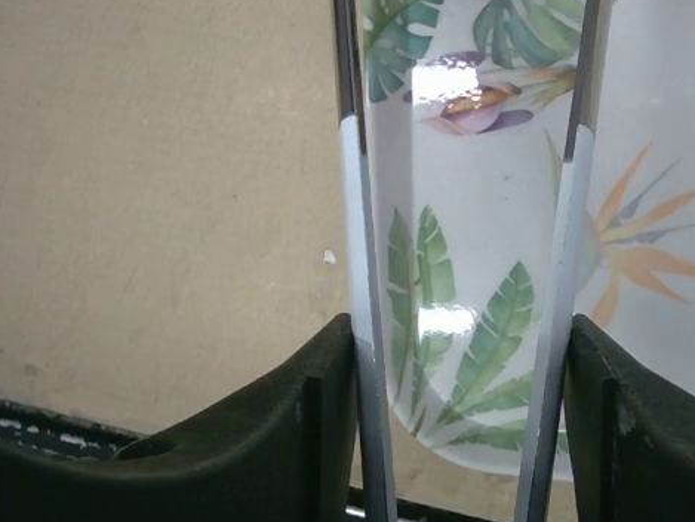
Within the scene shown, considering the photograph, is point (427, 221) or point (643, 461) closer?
point (643, 461)

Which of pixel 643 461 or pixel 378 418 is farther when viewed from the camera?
pixel 378 418

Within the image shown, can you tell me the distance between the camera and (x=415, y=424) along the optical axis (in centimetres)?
23.8

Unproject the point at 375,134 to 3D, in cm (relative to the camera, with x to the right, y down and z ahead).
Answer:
(1.1, -4.7, 23.8)

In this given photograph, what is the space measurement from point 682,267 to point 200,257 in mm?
191

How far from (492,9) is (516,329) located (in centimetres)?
11.4

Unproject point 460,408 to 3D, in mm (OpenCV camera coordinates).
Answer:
(44, 57, 246)

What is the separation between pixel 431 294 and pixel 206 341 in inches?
4.11

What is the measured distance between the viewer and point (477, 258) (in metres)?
0.231

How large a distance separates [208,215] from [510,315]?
5.14 inches

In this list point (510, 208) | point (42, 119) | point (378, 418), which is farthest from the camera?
point (42, 119)

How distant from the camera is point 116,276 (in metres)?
0.300

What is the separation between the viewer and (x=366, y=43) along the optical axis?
9.22 inches

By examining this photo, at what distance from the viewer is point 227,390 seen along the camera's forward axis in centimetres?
28.9

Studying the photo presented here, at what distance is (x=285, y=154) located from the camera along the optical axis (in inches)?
10.21

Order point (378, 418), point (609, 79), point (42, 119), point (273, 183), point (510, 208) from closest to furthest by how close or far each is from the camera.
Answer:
point (378, 418) → point (609, 79) → point (510, 208) → point (273, 183) → point (42, 119)

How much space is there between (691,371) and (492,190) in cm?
9.6

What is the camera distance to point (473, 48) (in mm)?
218

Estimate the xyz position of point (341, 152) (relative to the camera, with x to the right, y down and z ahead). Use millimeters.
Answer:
(-1, -42, 249)

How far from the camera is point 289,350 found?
27.4cm

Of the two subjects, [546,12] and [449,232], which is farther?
[449,232]

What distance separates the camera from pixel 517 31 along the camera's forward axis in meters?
0.211
